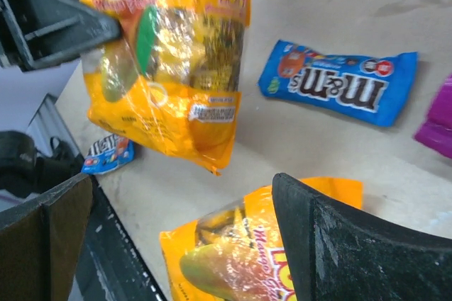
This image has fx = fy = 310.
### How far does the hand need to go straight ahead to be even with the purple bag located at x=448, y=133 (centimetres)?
5cm

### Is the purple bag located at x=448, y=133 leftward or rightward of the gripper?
Right

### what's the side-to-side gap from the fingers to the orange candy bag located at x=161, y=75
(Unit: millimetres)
15mm left

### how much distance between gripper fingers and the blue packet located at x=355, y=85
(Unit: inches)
8in

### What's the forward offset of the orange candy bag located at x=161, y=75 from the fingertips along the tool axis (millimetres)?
97mm

